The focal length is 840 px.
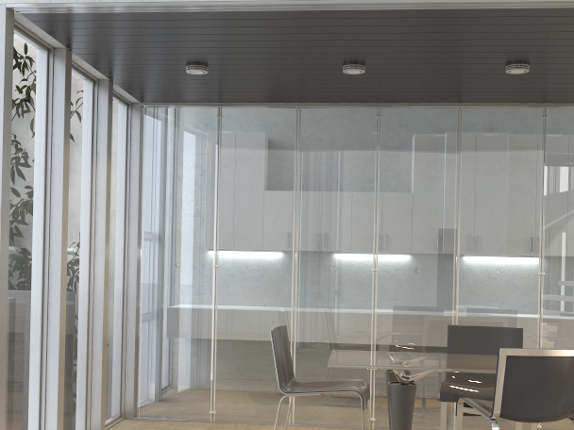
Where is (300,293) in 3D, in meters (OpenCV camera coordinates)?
(0.11, 0.66, 7.01)

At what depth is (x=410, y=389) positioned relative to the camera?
5.17 metres

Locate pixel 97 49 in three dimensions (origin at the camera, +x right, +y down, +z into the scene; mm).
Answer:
(-1206, -1052, 5368)

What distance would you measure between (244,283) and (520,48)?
9.88 ft

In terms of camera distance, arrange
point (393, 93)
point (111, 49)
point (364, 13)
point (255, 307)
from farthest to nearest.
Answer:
point (255, 307) → point (393, 93) → point (111, 49) → point (364, 13)

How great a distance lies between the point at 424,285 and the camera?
6.91m

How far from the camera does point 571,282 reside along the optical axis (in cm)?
679

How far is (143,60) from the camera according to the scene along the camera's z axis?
18.5 feet

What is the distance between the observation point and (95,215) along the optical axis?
622 cm

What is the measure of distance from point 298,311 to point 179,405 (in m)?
1.29

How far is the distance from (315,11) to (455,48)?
1.12 meters

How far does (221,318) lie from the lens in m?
7.01

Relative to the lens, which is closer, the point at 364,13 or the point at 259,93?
the point at 364,13

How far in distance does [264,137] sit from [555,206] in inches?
96.1

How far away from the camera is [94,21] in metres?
4.74

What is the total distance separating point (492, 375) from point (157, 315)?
9.19 ft

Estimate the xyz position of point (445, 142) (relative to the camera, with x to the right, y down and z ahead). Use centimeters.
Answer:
(130, -59, 698)

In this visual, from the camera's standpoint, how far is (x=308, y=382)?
5.83 m

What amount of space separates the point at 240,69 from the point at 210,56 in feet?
1.31

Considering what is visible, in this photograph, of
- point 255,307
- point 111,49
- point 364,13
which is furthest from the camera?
point 255,307

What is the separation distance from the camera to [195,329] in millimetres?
7028

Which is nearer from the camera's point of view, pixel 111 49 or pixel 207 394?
pixel 111 49

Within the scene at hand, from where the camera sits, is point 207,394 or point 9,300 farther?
point 207,394
